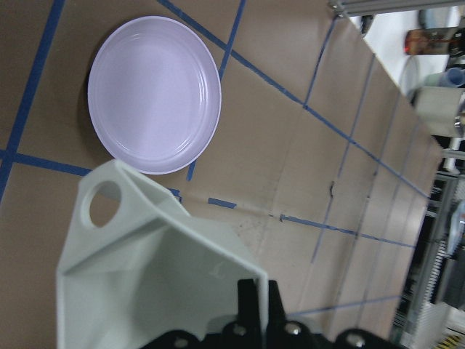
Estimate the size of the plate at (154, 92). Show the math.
True size ~ 19.3 cm
Edge pixels: (154, 16), (154, 173)
Apparent size = 173 - 16 = 157 px
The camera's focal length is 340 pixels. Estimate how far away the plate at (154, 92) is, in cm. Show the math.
Depth = focal length * true size / apparent size = 340 * 19.3 / 157 = 41.8 cm
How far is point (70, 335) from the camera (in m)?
0.152
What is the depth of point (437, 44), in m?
1.145
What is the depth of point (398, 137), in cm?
113.9
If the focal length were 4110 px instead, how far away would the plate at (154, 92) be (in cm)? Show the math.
Depth = focal length * true size / apparent size = 4110 * 19.3 / 157 = 505.2 cm
